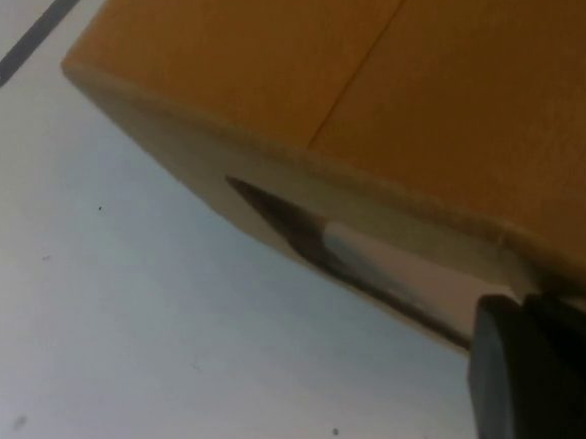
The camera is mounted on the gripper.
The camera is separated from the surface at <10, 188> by 18.6 inches.
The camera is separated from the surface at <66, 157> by 18.8 inches.
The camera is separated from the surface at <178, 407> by 13.3 inches.
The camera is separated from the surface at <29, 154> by 19.2 inches.
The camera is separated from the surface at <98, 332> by 15.1 inches.
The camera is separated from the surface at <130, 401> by 13.6 inches.
